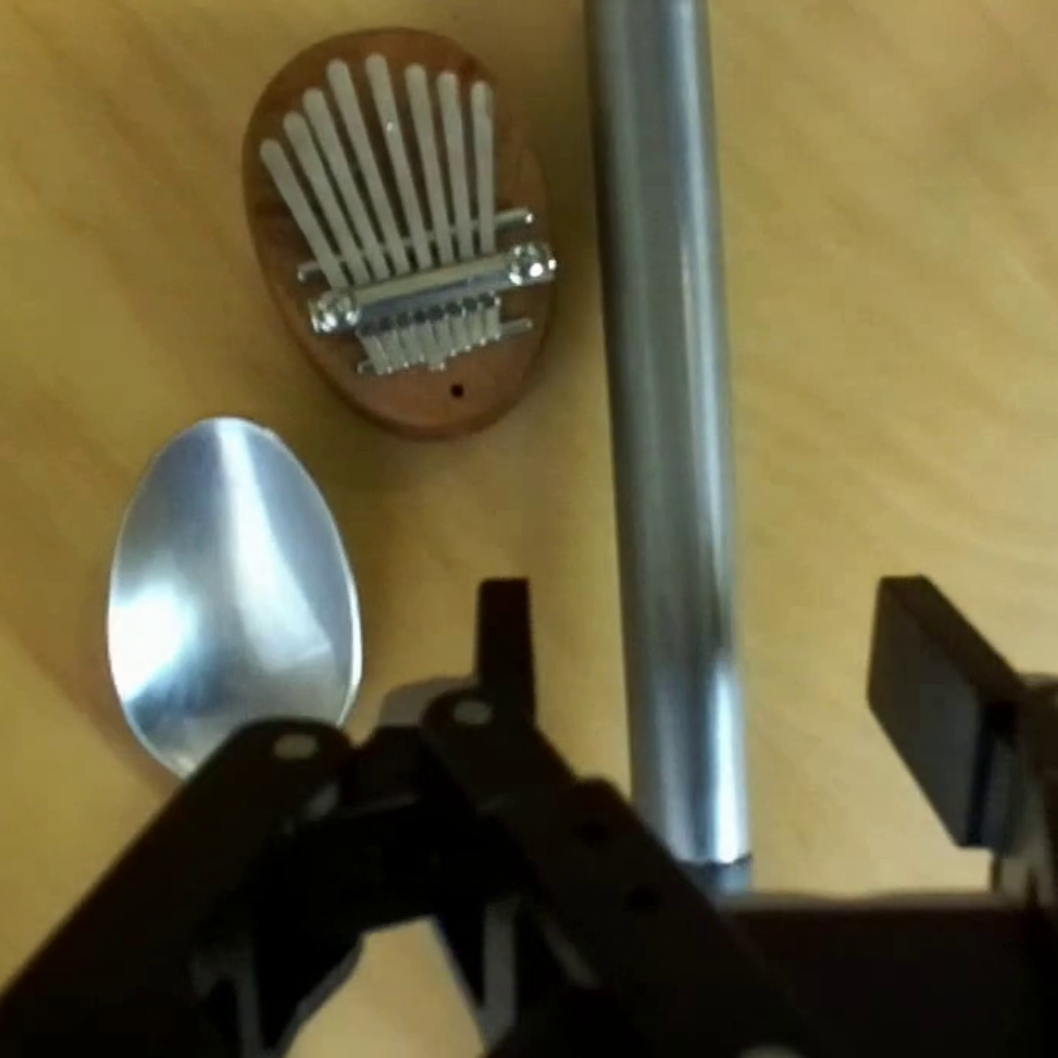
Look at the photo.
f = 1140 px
* **max dimension of the kalimba at [402, 235] (inches):** 2.8
* **the kalimba at [402, 235] grasp width (inches):** 2.0
* **line length the spatula at [669, 374] to the spoon at [231, 590] (inches):** 3.2
